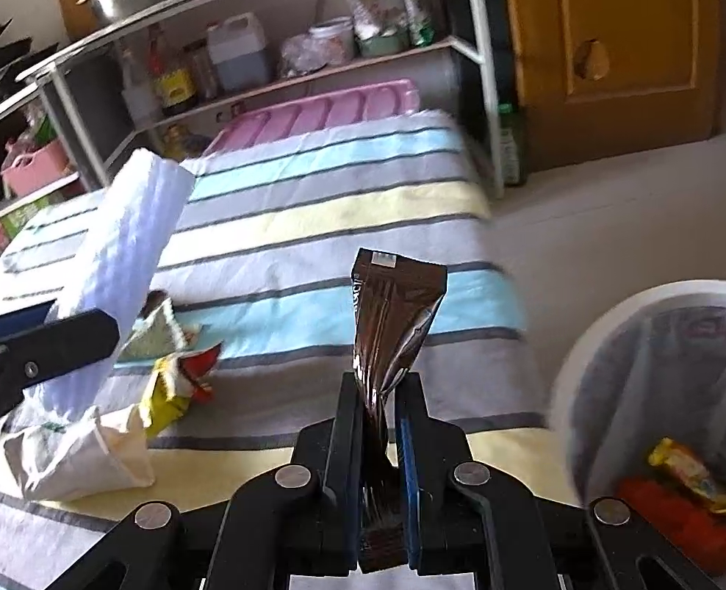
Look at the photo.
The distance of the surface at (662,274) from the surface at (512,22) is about 28.0in.
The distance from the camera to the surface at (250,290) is 11.2in.
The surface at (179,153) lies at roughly 50.6in from the camera.
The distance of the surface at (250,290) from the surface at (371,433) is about 7.7in.
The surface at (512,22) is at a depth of 37.2in.
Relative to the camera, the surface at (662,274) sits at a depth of 33.0in.
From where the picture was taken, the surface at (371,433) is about 4.1in away.
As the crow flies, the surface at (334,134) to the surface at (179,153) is 41.2in.
